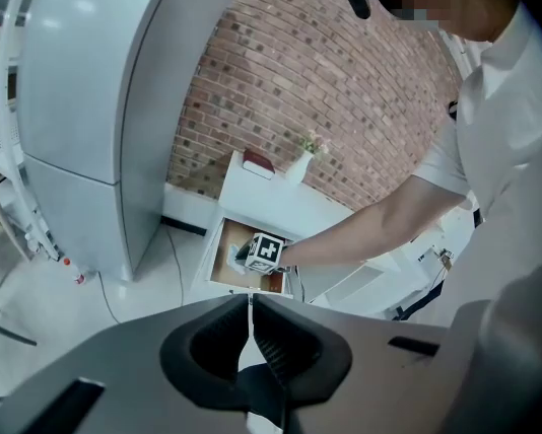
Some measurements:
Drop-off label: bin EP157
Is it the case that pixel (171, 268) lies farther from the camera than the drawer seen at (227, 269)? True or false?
true
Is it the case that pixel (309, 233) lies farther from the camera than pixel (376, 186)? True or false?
false
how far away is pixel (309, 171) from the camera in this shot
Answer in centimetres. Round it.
118 cm
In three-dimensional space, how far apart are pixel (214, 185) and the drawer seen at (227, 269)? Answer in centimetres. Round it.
75 cm
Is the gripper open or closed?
The gripper looks closed, or very nearly so.
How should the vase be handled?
Grip it gently and keep it upright so that it doesn't tip or break.
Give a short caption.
Reaching into an open drawer
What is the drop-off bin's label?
The drop-off bin's label is EP157.
